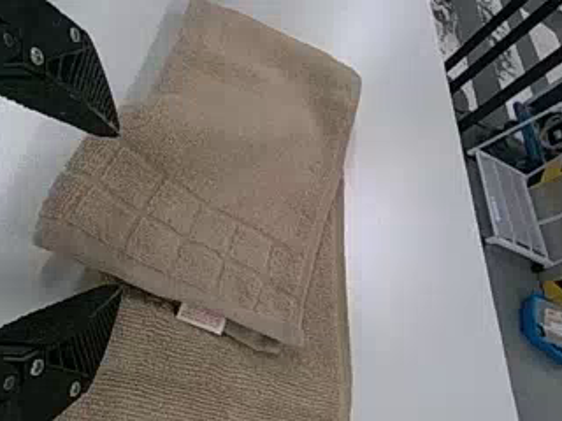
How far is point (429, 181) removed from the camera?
40.7cm

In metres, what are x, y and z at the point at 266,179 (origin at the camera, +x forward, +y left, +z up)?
(0.281, 0.011, 0.023)

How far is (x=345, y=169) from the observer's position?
1.159 feet

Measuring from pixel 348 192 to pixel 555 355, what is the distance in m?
1.806

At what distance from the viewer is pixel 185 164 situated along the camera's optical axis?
0.813ft

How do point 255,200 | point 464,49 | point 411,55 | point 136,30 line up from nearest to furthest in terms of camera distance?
point 255,200 → point 136,30 → point 411,55 → point 464,49

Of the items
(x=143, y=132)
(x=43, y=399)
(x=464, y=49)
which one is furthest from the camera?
(x=464, y=49)

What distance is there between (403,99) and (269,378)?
0.359 meters

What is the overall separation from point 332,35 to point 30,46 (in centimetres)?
38.9

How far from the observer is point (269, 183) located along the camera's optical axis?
282 mm

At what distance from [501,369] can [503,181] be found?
6.431ft

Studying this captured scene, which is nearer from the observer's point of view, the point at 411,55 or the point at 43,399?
the point at 43,399

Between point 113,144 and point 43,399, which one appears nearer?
point 43,399

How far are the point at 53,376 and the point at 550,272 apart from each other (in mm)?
2258

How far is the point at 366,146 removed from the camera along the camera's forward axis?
383 mm

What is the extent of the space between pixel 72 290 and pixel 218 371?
3.64 inches

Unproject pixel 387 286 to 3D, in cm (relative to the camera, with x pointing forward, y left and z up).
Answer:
(31.4, -8.6, -6.2)

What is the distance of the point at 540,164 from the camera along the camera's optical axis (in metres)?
2.173

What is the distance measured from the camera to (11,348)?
11.7cm

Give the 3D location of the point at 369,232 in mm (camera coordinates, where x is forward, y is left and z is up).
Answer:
(332, -76, -19)

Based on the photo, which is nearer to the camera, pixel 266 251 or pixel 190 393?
pixel 190 393

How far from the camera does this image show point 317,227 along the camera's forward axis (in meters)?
0.287

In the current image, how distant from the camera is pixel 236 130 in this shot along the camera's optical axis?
282 mm
